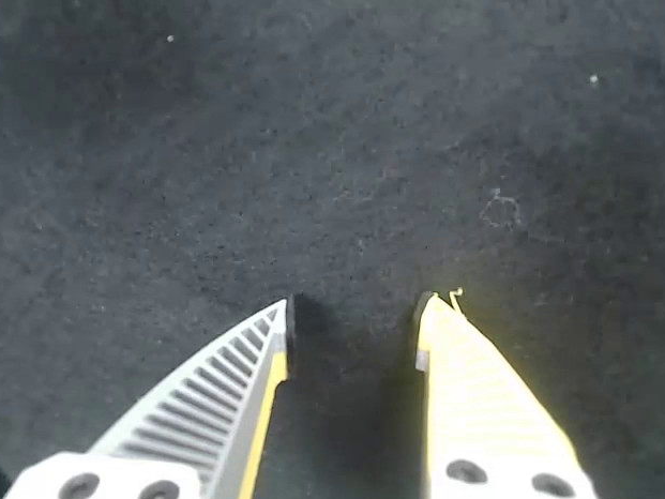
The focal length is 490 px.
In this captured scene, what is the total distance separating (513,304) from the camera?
0.117 metres

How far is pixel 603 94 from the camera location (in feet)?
0.338

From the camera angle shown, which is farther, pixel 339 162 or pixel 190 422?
pixel 339 162

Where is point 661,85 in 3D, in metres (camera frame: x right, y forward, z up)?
(0.068, 0.102, 0.034)

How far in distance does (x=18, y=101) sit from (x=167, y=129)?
35 millimetres

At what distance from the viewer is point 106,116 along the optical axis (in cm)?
10.9

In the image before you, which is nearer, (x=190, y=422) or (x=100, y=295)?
(x=190, y=422)

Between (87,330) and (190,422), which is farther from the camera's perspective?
(87,330)

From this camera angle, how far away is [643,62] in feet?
0.330

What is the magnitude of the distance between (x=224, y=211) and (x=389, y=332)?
0.162 feet

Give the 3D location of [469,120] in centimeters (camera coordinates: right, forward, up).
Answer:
(3.0, 10.6, 2.8)

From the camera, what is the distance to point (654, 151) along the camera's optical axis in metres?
0.106

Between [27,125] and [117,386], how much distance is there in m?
0.068

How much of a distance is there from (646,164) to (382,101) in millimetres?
58

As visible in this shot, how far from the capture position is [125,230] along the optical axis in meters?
0.116

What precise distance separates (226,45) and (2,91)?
0.053 meters

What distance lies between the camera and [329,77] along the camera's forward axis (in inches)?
4.12

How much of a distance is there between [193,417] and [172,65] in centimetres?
7.3

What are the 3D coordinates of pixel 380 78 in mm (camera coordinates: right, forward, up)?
(10, 104, 37)

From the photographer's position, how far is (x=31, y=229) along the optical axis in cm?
11.7

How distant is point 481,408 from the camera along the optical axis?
0.286 feet
